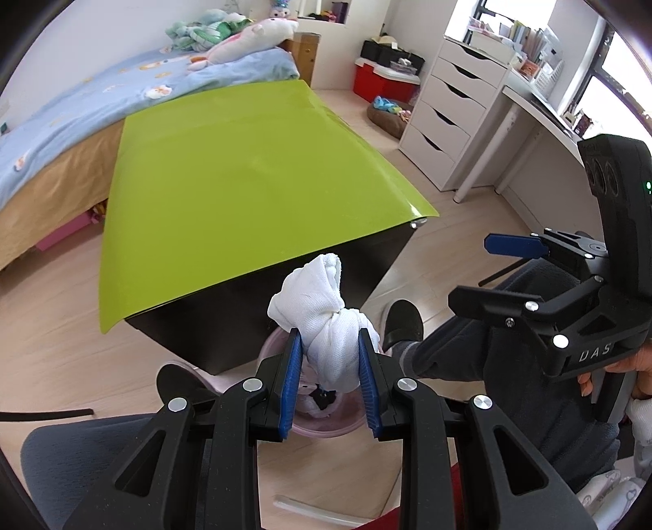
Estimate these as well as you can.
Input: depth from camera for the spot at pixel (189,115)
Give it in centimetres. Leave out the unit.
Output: 38.8
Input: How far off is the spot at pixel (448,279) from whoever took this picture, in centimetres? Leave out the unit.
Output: 78.9
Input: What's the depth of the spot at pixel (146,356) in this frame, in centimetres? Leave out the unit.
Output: 49.1
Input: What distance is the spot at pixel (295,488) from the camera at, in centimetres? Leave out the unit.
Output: 41.1
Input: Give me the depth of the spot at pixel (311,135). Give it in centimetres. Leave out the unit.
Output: 39.5
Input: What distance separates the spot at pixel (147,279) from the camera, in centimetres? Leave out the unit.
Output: 21.3
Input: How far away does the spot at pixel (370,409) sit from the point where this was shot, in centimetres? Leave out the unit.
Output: 7.6
